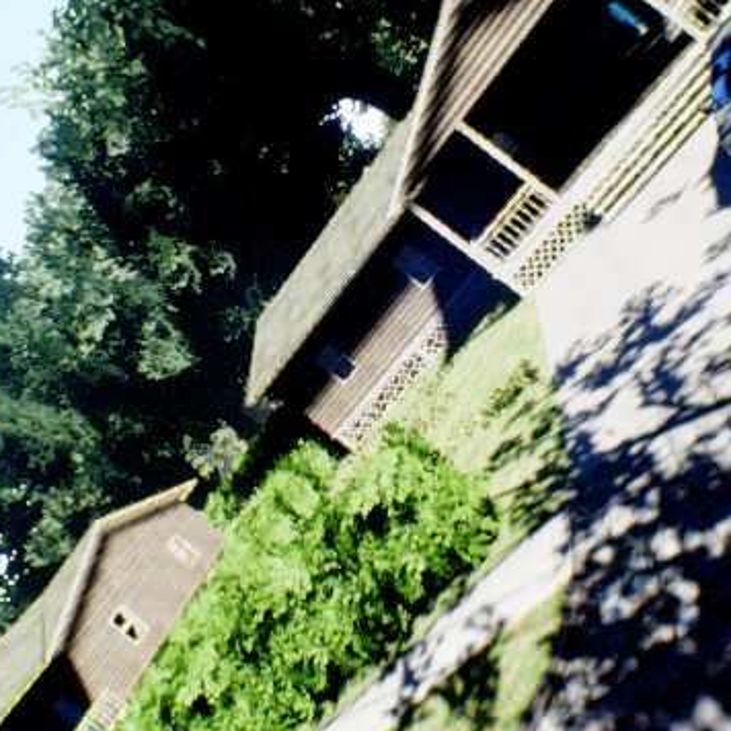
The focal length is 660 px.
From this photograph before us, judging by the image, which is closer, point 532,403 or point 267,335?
point 532,403

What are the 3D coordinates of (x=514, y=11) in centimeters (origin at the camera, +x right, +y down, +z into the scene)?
(374, -898, 1579)

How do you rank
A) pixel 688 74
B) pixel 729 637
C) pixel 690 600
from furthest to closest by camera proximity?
pixel 688 74 → pixel 690 600 → pixel 729 637

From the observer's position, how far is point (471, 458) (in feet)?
44.0

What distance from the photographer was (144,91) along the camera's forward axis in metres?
35.1

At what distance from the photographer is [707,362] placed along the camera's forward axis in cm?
806

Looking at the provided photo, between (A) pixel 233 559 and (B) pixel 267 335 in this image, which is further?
(B) pixel 267 335

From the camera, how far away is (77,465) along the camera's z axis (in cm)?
6048

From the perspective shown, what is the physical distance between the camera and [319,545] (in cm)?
1038

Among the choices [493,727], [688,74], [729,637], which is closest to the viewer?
[729,637]

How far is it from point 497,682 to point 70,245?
4079 cm

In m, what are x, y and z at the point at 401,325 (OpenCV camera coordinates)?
(1.29, -1.63, 24.65)

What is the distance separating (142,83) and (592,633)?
3599 cm

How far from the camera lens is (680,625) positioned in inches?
228

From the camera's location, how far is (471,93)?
1668 cm

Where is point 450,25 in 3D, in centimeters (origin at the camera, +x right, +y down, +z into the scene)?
(218, -883, 1616)

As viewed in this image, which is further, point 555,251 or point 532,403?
point 555,251

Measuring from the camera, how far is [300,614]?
10.8 meters

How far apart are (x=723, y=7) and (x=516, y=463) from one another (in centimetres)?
1337

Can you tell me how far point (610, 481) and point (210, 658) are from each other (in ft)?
24.2

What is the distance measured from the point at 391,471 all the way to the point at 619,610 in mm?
3685

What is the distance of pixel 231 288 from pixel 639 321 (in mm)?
35478

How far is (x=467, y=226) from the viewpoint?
75.1 ft
